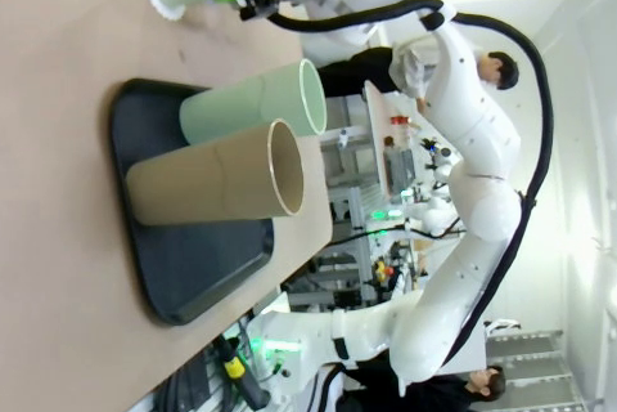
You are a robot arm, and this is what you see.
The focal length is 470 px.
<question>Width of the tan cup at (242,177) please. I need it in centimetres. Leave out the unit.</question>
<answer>7.0</answer>
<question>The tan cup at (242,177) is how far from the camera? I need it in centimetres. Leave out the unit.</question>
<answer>37.5</answer>
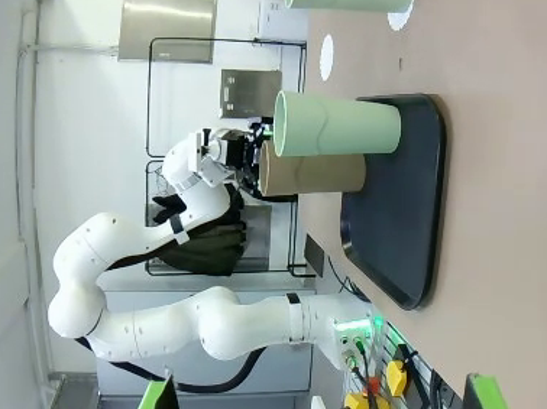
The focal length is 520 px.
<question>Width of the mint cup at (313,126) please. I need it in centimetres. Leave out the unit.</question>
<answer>6.9</answer>
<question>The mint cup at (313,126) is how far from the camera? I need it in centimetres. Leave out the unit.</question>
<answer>63.3</answer>
